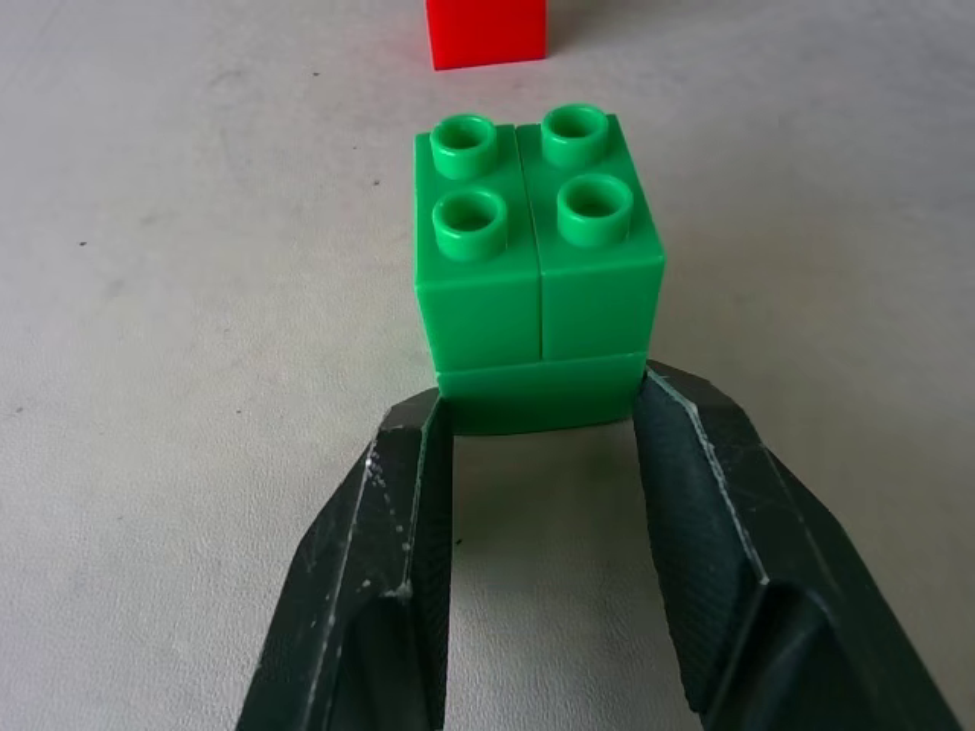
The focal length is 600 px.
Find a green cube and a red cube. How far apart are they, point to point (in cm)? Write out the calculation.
Green cube: pixel (479, 277), depth: about 7.9 cm
Red cube: pixel (473, 31), depth: about 15.5 cm
Offset in the image plane: about 7.6 cm
Depth offset = 15.5 - 7.9 = 7.6 cm
Distance = sqrt(offset in the image plane^2 + depth offset^2) = sqrt(7.6^2 + 7.6^2) = 10.7 cm
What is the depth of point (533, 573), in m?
0.087
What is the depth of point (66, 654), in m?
0.087
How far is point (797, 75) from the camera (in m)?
0.153
